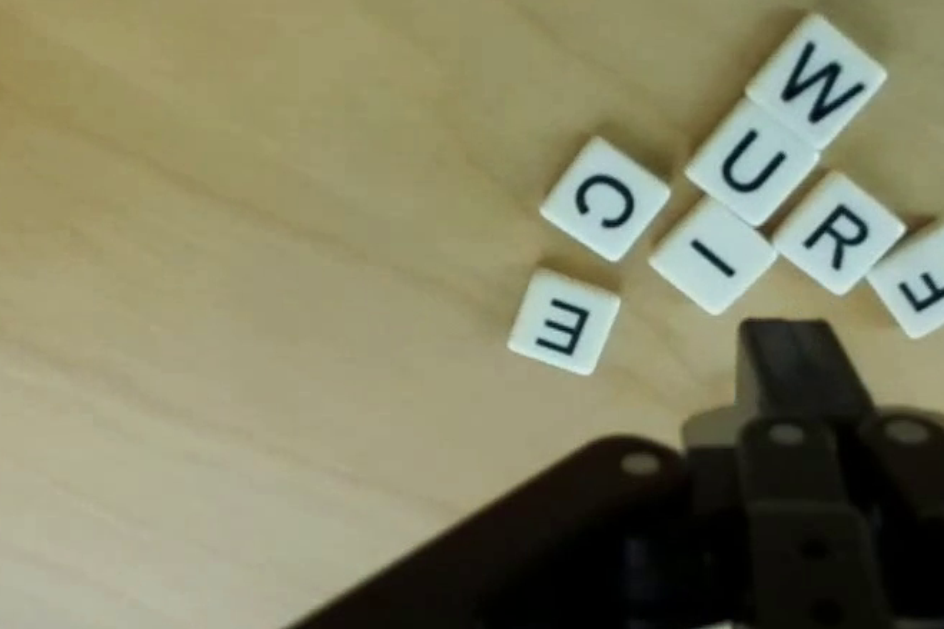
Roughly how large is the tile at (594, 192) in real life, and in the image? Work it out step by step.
Real size ≈ 1.9 cm
Endpoints: (565, 171), (645, 229)
Apparent size = √((645 − 565)² + (229 − 171)²) = 99 px
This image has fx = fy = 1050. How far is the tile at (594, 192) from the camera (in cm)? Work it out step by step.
Distance = focal length × real size / apparent size = 1050 × 1.9 / 99 = 20.2 cm
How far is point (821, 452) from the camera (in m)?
0.124
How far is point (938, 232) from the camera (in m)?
0.201
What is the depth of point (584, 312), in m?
0.209
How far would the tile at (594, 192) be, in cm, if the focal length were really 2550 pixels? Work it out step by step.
Distance = focal length × real size / apparent size = 2550 × 1.9 / 99 = 48.9 cm
